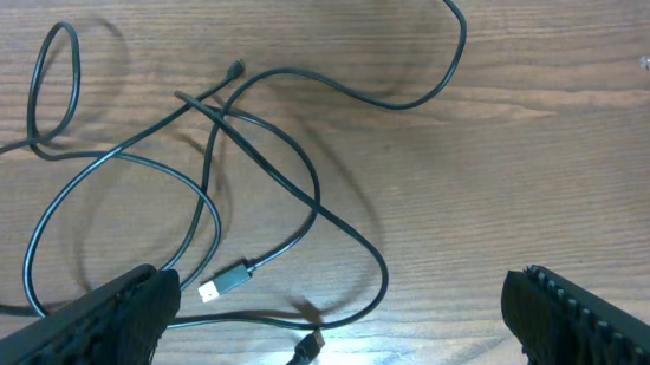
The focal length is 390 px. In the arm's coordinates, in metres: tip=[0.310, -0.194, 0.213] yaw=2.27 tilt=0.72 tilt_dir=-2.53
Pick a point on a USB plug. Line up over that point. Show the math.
USB plug: at (225, 286)
Where the gripper would land: (318, 265)
Error right in the image ≈ -0.072 m
Error up in the image ≈ -0.017 m
Image right, in the arm's axes = (cos(yaw), sin(yaw)) = (cos(2.27), sin(2.27)) = (-0.644, 0.765)
Image up, in the arm's axes = (-sin(yaw), cos(yaw)) = (-0.765, -0.644)
Move = error right × image right + error up × image up = -0.072 × (-0.644, 0.765) + (-0.017) × (-0.765, -0.644) = (0.059, -0.044) m
New position = tip + move = (0.310, -0.194) + (0.059, -0.044) = (0.369, -0.238) m
Distance to move = √(0.059² + (-0.044)²) = 0.074 m
Lined up before moving (within 0.02 m)? 0.074 ≥ 0.02, so no
